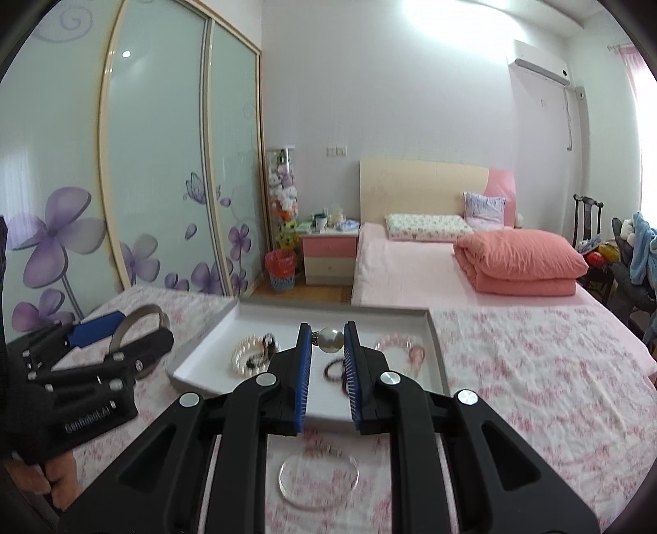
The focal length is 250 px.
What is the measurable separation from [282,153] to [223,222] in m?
0.817

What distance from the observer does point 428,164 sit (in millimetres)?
1921

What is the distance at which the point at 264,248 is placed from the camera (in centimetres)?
232.1

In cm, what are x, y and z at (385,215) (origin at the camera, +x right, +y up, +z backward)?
(49.6, 44.4, -211.3)

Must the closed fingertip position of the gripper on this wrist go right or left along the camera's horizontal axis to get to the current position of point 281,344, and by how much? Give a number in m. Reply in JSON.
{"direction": "left", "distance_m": 0.070}

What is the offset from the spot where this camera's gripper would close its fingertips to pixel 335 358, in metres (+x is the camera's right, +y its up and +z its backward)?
(0.009, -0.085, -0.191)

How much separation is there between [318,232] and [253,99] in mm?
1368

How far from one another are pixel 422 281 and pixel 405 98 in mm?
1663

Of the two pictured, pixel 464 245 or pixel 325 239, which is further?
pixel 325 239

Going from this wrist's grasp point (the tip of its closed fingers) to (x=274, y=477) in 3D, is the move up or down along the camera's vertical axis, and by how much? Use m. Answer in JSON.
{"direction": "down", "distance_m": 0.156}

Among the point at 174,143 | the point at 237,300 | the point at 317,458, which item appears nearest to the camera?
the point at 317,458

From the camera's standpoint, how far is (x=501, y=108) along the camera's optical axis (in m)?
1.608

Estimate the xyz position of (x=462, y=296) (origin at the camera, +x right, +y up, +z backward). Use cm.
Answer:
(61.4, -13.5, -103.4)

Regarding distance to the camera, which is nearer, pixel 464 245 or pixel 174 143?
pixel 174 143

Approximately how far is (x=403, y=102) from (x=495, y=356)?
2.211m

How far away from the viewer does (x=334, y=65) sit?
1753 mm

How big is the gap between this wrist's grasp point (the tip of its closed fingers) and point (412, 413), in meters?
0.074

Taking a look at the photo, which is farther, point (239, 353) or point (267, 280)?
point (267, 280)

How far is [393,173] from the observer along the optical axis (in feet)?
6.554

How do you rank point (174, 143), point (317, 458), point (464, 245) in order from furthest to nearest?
point (464, 245) → point (174, 143) → point (317, 458)

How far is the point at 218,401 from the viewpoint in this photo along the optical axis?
0.069 metres

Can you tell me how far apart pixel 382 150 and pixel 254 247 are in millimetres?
1396

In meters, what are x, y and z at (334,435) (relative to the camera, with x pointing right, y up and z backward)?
(0.007, -0.170, -0.216)

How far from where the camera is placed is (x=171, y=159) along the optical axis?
3.558ft

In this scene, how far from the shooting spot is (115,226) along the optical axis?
738 millimetres

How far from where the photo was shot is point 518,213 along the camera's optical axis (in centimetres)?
194.8

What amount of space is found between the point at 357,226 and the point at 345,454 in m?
1.949
